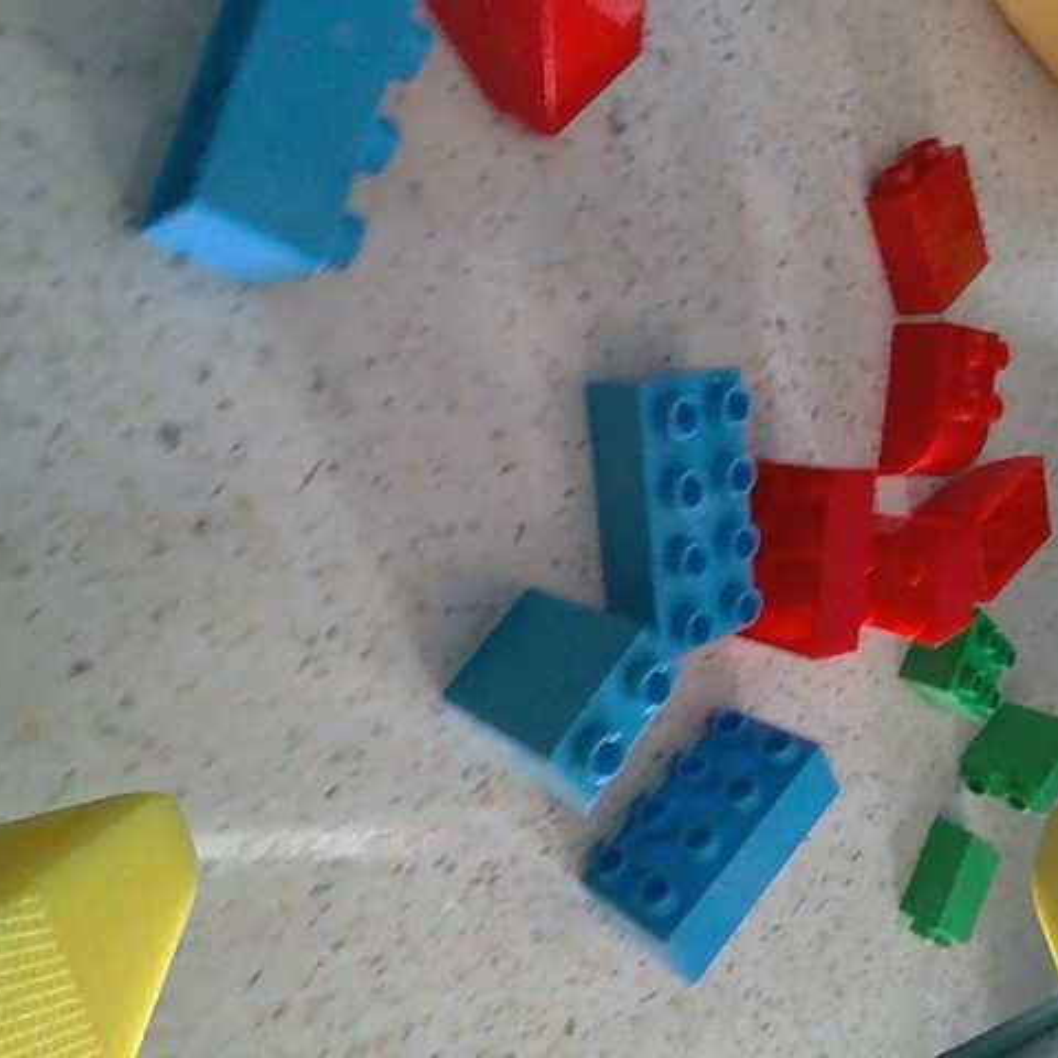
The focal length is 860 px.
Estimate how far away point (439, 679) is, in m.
0.180
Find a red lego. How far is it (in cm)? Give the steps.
Position in the image: (924, 214)
Edge pixels: (909, 150), (947, 307)
Span in the image = sqrt((947 - 909)**2 + (307 - 150)**2) = 162 px
Actual span ~ 4.6 cm
Distance from the camera = focal length * actual span / span in the image = 860 * 4.6 / 162 = 24.4 cm
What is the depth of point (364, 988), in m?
0.179
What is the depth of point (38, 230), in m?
0.125
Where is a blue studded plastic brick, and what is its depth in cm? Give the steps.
Position in the image: (699, 849)
Edge pixels: (633, 930), (797, 740)
Span in the image = sqrt((797 - 633)**2 + (930 - 740)**2) = 251 px
Actual span ~ 6.0 cm
Distance from the camera = focal length * actual span / span in the image = 860 * 6.0 / 251 = 20.6 cm
